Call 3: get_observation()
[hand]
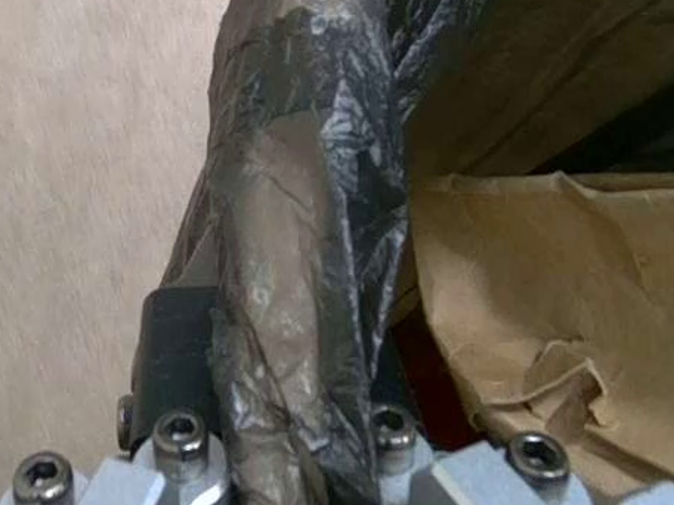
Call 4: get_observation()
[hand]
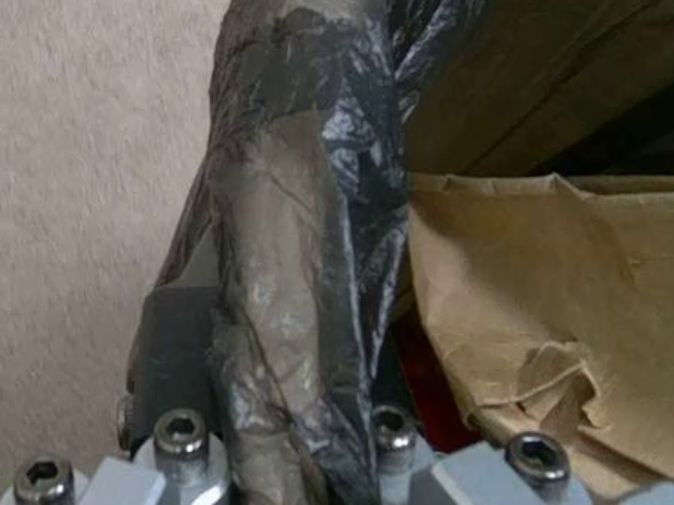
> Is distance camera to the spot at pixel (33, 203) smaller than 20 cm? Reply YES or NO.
NO
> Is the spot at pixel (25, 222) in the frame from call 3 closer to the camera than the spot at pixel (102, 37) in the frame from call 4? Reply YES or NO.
NO
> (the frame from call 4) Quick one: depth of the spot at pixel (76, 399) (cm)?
Approx. 37.2 cm
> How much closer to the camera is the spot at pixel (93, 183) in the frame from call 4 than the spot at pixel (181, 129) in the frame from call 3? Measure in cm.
22.3 cm
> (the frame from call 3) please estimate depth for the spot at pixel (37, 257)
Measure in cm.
Approx. 53.4 cm
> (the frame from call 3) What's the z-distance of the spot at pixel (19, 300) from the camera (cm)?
Approx. 51.6 cm
